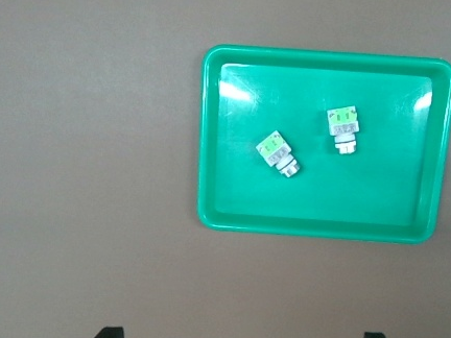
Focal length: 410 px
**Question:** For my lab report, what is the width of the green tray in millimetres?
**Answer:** about 335 millimetres

